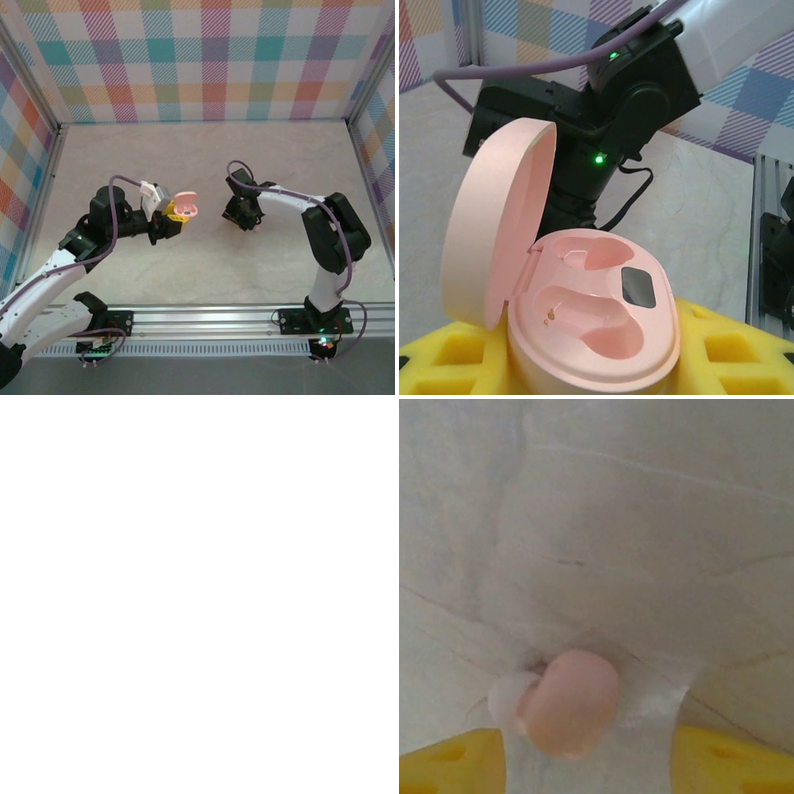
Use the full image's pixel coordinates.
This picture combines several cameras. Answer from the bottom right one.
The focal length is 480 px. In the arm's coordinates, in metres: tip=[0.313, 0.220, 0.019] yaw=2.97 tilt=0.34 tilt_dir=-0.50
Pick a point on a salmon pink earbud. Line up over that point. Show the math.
Salmon pink earbud: at (571, 701)
Where the gripper would land: (586, 752)
Offset right in the image ≈ -0.002 m
Offset up in the image ≈ 0.013 m
Image right, in the arm's axes = (cos(yaw), sin(yaw)) = (cos(2.97), sin(2.97)) = (-0.985, 0.171)
Image up, in the arm's axes = (-sin(yaw), cos(yaw)) = (-0.171, -0.985)
Move = offset right × image right + offset up × image up = -0.002 × (-0.985, 0.171) + 0.013 × (-0.171, -0.985) = (0.000, -0.013) m
Target = tip + move = (0.313, 0.220) + (0.000, -0.013) = (0.313, 0.207) m
Distance to move = √(0.000² + (-0.013)²) = 0.013 m
Lined up before the move (within 0.02 m)? 0.013 < 0.02, so yes
